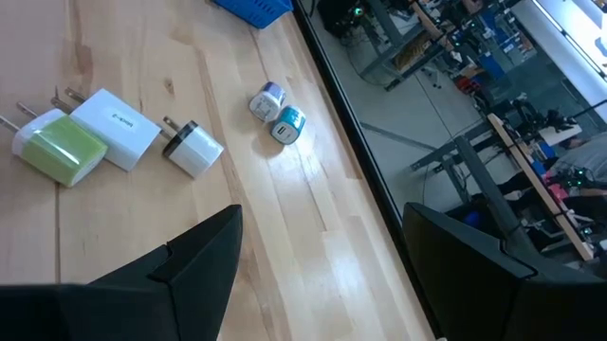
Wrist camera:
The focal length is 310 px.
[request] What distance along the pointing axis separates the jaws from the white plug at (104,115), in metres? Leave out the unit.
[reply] 0.104
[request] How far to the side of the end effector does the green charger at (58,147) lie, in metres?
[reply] 0.145 left
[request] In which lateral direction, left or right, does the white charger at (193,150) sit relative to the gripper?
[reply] left
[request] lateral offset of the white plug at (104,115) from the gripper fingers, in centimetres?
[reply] 14.0 left
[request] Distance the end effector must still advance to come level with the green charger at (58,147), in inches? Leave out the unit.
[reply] 2.6
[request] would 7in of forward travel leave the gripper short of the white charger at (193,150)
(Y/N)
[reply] N
